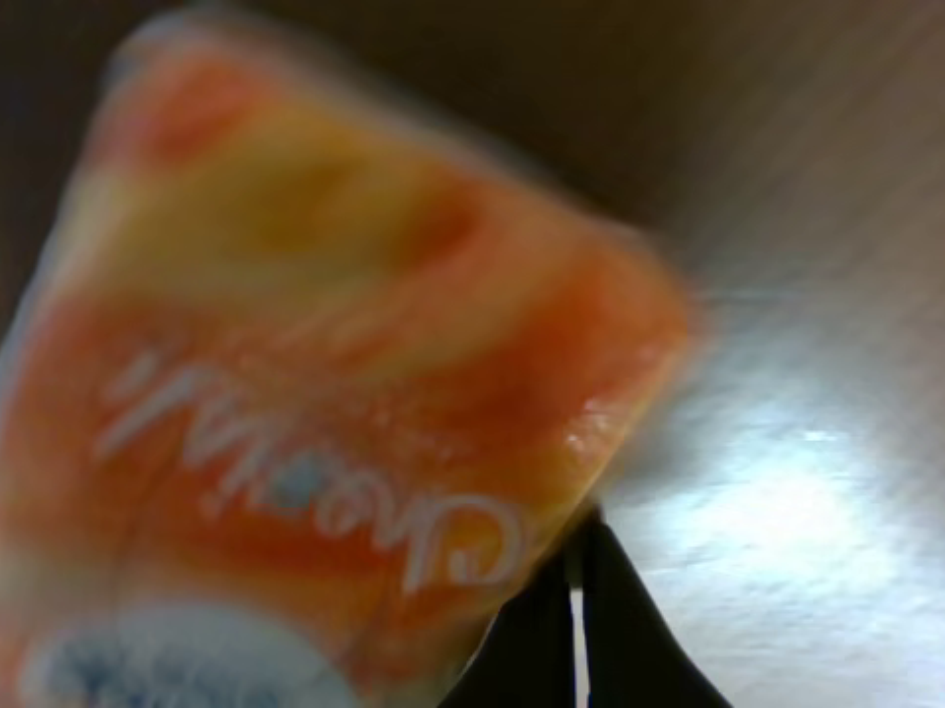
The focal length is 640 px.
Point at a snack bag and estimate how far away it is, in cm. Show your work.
Position in the image: (345, 347)
Opposite edges: (15, 331), (551, 544)
Size in pixels = sqrt((551 - 15)^2 + (544 - 331)^2) = 577 px
True size: about 7.7 cm
Distance from the camera = focal length * true size / size in pixels = 640 * 7.7 / 577 = 8.5 cm
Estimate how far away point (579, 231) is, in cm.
8.1
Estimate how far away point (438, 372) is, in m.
0.084
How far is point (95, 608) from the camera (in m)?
0.092
